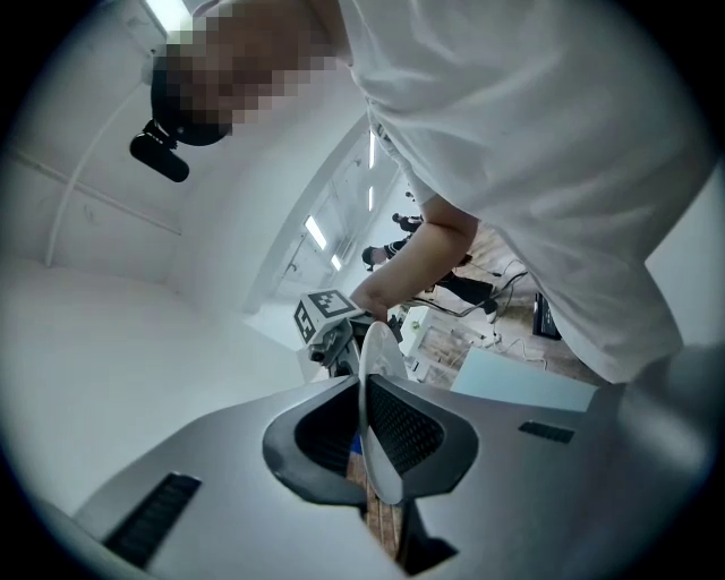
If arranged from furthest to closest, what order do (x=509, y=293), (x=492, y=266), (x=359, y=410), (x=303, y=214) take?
(x=492, y=266) > (x=509, y=293) > (x=303, y=214) > (x=359, y=410)

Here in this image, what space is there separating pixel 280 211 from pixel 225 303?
781mm

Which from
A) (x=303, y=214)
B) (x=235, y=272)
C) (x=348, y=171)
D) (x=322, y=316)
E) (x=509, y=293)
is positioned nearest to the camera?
(x=322, y=316)

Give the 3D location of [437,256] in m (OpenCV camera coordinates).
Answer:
(0.139, -0.066, 0.295)

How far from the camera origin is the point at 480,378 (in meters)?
0.641

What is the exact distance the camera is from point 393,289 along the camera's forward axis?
0.304 meters

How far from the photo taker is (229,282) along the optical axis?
1.063m

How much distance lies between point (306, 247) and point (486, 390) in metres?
3.466

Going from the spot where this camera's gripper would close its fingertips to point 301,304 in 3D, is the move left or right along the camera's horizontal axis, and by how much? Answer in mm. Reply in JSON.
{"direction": "left", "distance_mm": 97}

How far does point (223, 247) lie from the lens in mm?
1081

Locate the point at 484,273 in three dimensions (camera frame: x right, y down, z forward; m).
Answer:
(1.795, -0.281, 2.189)

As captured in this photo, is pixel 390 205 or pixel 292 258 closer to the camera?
pixel 292 258

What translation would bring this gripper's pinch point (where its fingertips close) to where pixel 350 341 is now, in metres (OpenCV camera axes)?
(-0.024, 0.013, 0.117)

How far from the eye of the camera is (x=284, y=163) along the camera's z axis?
1.150 meters

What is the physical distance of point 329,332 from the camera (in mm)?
237

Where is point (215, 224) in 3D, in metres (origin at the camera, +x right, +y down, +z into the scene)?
(-1.202, -0.559, 1.096)

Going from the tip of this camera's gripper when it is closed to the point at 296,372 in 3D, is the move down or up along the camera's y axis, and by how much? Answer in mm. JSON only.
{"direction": "down", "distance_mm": 405}

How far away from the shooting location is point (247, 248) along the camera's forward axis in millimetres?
1084

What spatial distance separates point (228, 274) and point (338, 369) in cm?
128.1

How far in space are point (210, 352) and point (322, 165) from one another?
151.8 cm

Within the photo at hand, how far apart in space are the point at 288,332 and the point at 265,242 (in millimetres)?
659

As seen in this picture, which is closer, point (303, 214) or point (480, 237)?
point (303, 214)

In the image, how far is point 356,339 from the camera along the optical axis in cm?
22.8

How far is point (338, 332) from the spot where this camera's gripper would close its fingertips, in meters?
0.131

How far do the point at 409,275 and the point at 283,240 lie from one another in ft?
3.882

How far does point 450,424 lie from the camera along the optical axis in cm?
5.3

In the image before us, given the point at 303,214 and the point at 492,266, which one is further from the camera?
the point at 492,266
